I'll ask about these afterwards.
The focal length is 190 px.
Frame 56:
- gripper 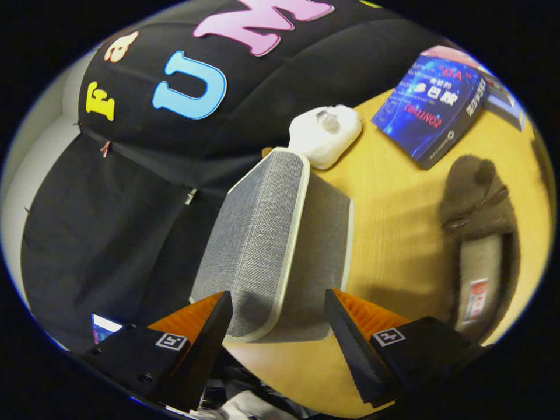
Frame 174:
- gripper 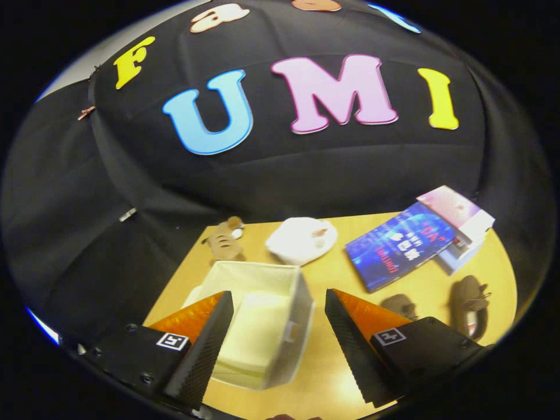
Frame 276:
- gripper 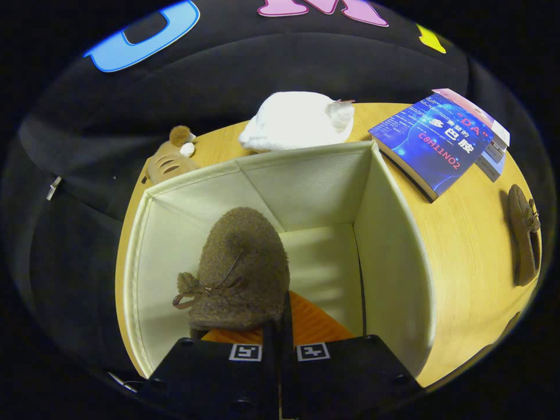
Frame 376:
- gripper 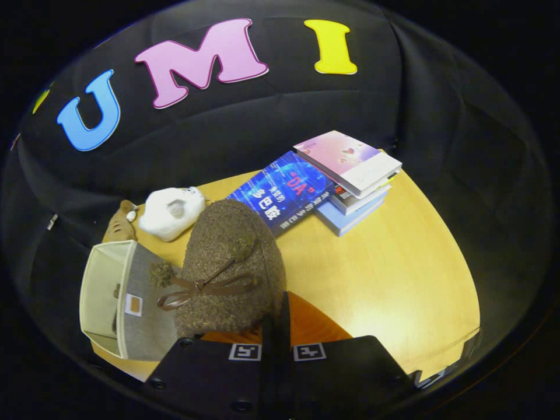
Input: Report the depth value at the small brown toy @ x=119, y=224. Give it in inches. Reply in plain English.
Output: Measured from the camera, the small brown toy @ x=119, y=224 is 20.2 in away.
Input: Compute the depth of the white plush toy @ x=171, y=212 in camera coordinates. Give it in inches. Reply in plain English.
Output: The white plush toy @ x=171, y=212 is at a depth of 16.2 in.
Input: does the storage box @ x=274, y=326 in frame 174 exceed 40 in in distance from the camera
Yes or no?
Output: No
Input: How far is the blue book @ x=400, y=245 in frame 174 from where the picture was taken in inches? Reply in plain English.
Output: Relative to the camera, the blue book @ x=400, y=245 in frame 174 sits at a depth of 15.7 in.
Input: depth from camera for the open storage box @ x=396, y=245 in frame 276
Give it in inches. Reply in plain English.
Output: Looking through the camera, the open storage box @ x=396, y=245 in frame 276 is about 4.0 in away.
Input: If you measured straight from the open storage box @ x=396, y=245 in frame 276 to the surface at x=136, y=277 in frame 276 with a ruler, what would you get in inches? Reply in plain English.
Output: The straight-line distance between the open storage box @ x=396, y=245 in frame 276 and the surface at x=136, y=277 in frame 276 is 7.7 in.
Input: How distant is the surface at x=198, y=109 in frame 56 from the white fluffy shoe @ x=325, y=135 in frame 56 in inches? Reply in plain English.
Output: The Euclidean distance from the white fluffy shoe @ x=325, y=135 in frame 56 to the surface at x=198, y=109 in frame 56 measures 22.7 in.
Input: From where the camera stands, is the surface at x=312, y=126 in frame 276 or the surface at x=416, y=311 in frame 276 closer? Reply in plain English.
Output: When the surface at x=312, y=126 in frame 276 and the surface at x=416, y=311 in frame 276 are compared by distance to the camera, the closer is the surface at x=416, y=311 in frame 276.
